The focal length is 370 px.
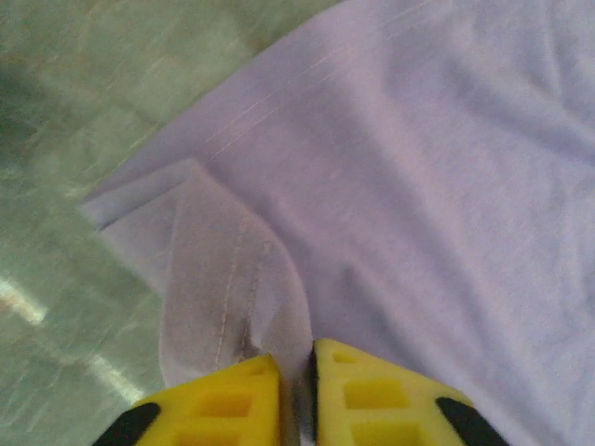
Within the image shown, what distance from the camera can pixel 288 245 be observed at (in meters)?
0.169

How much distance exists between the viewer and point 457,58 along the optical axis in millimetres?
171

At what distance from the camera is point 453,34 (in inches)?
6.61

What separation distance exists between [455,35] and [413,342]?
0.154m

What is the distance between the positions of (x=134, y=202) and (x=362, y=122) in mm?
105

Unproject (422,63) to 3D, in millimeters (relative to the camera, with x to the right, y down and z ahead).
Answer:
(57, -73, 167)

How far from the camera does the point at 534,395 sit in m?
0.229

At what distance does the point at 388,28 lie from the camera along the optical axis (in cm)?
16.0

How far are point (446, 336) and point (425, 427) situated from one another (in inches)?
6.45

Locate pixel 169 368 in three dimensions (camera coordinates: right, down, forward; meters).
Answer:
(-0.055, 0.062, 0.155)

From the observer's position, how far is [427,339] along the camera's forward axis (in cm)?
20.1

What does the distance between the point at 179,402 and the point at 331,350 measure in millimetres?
36

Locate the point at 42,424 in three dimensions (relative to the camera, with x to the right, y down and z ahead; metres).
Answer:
(-0.114, 0.090, 0.161)

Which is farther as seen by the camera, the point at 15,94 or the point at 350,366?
the point at 15,94

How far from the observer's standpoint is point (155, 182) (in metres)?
0.150

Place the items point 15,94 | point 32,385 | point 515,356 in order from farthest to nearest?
1. point 515,356
2. point 32,385
3. point 15,94

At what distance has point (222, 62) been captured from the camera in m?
0.148

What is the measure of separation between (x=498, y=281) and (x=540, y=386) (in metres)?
0.085

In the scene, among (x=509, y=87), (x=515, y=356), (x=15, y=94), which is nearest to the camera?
(x=15, y=94)

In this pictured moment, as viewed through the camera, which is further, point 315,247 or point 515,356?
point 515,356

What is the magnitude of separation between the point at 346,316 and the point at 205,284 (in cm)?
7.6

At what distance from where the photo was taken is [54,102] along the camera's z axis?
13.7 centimetres

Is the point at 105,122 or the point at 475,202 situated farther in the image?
the point at 475,202
